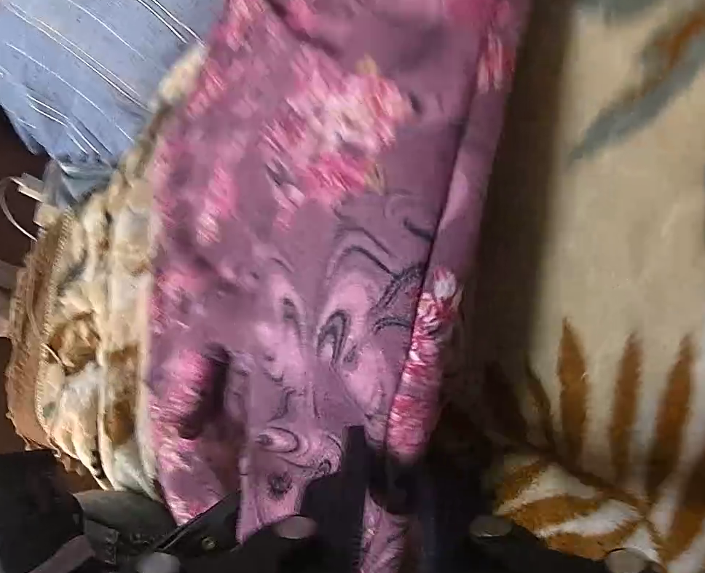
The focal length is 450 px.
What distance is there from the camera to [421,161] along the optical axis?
0.424 feet

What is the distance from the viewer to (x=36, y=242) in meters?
0.628

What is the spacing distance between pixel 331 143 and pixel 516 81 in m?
0.070

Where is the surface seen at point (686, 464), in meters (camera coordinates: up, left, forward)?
(-0.044, -0.085, 0.084)

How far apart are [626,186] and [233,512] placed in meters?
0.180

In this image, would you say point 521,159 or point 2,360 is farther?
point 2,360

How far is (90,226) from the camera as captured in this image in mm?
580

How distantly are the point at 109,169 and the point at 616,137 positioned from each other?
0.754 metres

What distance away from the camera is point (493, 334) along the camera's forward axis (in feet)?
0.434

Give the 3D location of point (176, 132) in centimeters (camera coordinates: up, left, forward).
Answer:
(13.3, 15.1, 34.9)

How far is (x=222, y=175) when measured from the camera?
230 millimetres

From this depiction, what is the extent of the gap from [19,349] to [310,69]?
2.249 feet

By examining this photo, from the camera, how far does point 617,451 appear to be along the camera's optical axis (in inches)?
3.90

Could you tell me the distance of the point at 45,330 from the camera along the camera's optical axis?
557 millimetres

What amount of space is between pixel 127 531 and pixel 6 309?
0.623 metres

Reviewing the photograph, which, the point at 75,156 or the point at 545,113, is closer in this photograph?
the point at 545,113

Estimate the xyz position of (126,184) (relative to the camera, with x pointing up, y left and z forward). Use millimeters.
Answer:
(139, 299, 530)

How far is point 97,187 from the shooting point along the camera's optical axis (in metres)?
0.635

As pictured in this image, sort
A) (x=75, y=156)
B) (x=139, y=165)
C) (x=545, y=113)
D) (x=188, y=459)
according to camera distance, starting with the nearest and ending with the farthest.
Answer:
(x=545, y=113), (x=188, y=459), (x=139, y=165), (x=75, y=156)

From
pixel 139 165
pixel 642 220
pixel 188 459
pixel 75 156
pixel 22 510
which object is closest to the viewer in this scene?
pixel 642 220

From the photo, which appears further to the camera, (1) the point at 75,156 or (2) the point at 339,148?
(1) the point at 75,156

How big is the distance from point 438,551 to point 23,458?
0.709 feet

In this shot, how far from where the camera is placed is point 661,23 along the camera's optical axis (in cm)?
9.2
